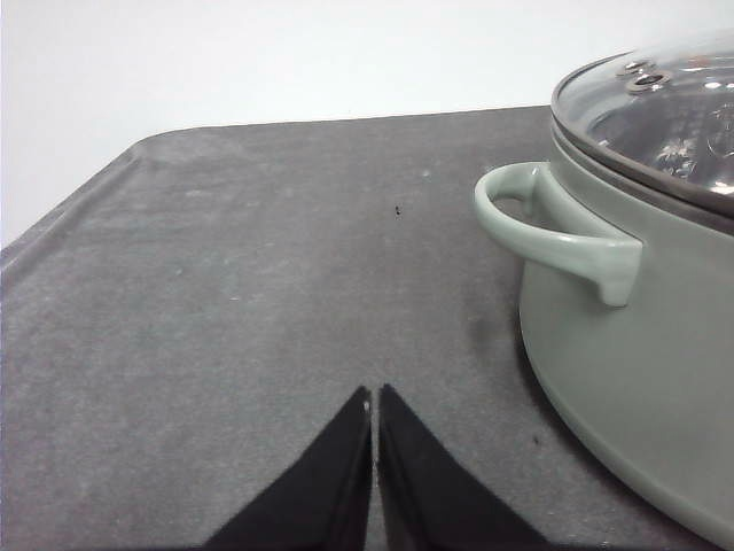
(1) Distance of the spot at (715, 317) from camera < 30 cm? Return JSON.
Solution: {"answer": true}
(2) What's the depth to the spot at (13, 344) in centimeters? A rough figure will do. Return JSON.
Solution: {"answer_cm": 35}
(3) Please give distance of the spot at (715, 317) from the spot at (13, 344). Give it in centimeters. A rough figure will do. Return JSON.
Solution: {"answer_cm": 40}
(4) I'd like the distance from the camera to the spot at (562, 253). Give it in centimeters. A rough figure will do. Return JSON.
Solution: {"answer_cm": 17}
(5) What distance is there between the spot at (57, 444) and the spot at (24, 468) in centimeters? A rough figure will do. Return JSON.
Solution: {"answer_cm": 2}
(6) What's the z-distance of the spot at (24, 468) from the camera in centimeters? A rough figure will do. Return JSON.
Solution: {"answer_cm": 27}
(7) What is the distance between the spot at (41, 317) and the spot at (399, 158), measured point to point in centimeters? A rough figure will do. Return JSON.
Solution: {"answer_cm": 38}
